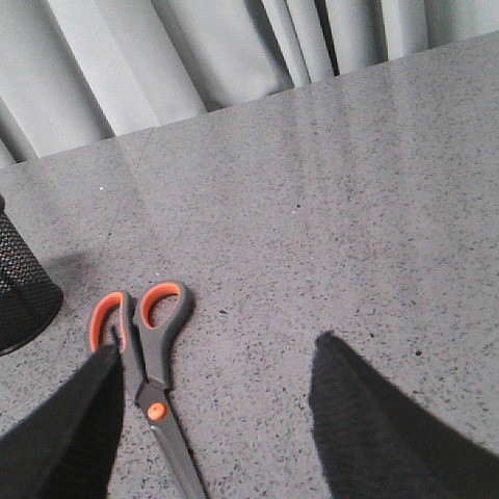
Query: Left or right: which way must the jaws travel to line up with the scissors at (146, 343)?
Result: Left!
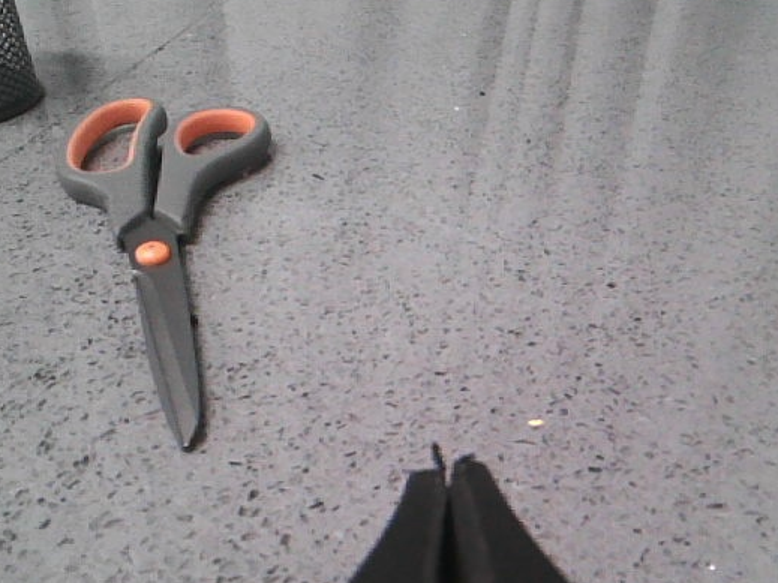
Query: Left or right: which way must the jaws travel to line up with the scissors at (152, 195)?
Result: Left!
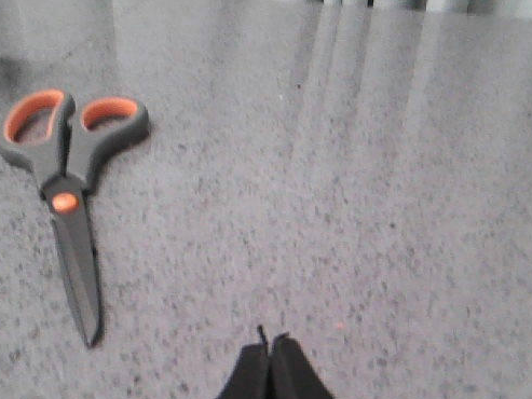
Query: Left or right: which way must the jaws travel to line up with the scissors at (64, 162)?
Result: Left!
